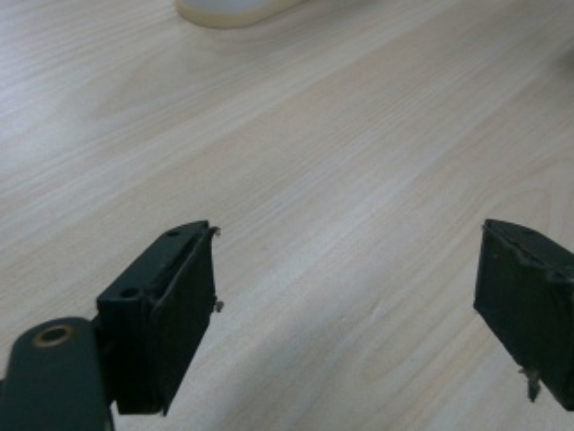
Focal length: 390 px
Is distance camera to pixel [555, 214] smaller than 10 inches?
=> yes
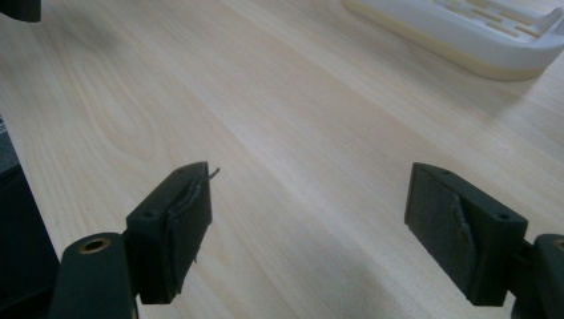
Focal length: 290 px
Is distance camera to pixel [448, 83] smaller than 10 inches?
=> yes
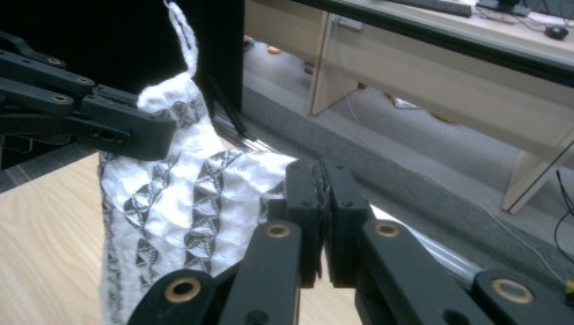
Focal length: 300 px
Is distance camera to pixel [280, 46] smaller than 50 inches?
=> no
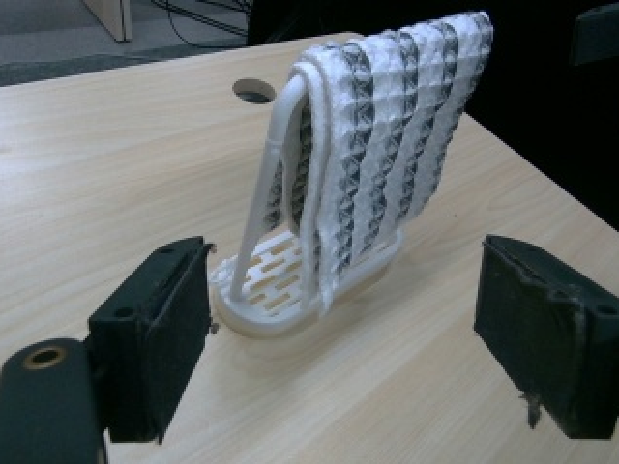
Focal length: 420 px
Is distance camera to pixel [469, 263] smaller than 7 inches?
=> no
